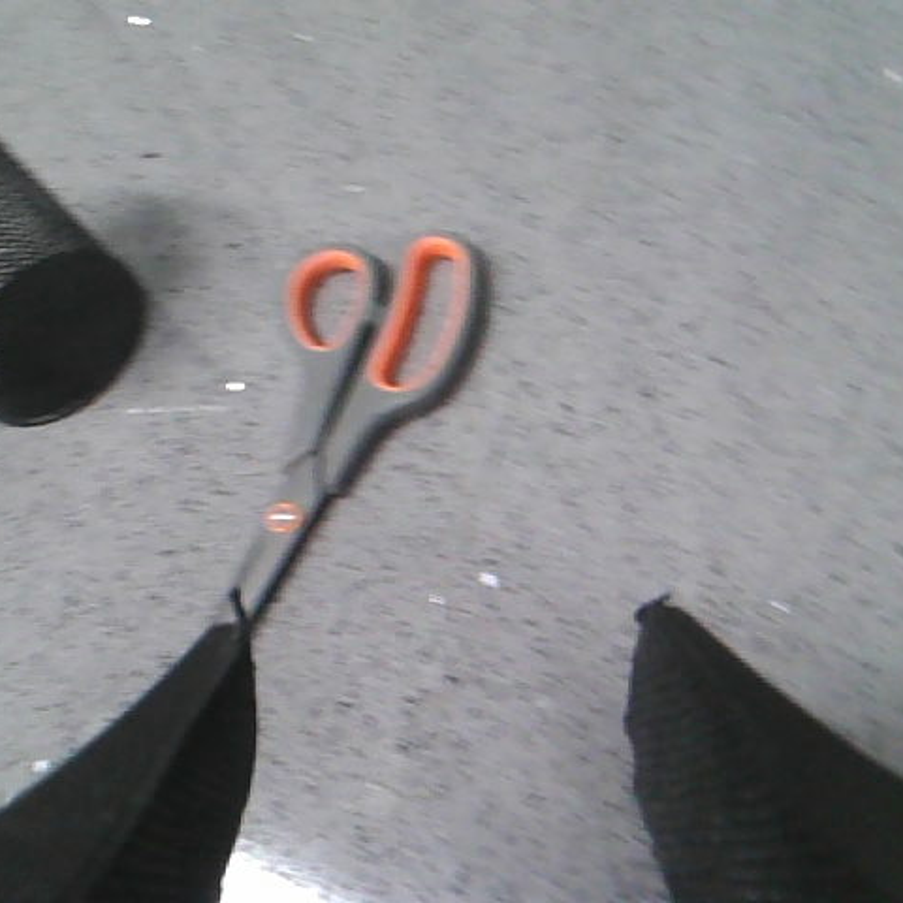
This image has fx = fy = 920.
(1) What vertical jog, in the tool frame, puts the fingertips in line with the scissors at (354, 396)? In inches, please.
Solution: Down 1.1 inches
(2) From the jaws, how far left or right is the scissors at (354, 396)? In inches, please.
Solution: Left 1.2 inches
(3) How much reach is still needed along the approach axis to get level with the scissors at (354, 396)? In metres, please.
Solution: 0.199 metres
